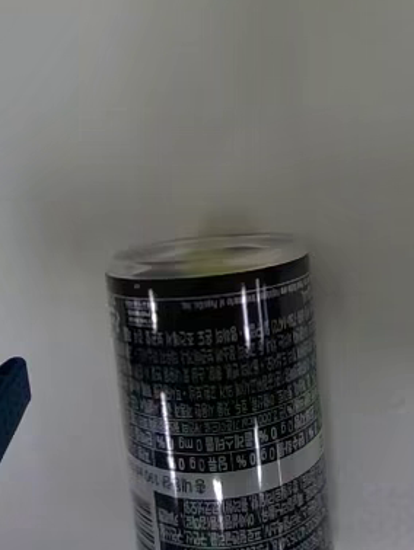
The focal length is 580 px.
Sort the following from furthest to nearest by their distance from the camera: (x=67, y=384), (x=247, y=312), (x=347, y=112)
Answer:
1. (x=67, y=384)
2. (x=347, y=112)
3. (x=247, y=312)

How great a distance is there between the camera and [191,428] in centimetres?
13.1

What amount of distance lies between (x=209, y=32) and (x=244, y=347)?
0.309ft

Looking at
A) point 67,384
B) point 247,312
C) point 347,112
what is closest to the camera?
point 247,312

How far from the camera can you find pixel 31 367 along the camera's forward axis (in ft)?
0.656

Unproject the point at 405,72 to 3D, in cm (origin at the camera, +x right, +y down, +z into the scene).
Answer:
(5.5, -5.6, 15.1)

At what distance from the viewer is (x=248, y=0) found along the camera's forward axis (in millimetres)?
158

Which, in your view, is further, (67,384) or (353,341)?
(67,384)

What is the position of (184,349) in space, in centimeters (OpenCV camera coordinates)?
(-0.5, 1.6, 12.9)

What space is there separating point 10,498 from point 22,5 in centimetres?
16.7

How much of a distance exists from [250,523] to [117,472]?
7.6cm

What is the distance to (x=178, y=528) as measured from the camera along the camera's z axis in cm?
13.7

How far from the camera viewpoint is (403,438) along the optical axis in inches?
6.72

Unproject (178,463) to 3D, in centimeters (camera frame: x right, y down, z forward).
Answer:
(-0.6, 4.2, 13.4)

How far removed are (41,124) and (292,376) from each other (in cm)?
11.3

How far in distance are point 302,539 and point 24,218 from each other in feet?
0.412

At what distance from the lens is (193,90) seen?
16.8cm

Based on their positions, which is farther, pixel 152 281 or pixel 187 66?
pixel 187 66

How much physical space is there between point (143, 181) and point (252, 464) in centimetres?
8.9

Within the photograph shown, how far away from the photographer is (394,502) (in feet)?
0.574

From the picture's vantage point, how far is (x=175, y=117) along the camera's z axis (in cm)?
17.0

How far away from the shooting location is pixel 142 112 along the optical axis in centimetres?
17.3
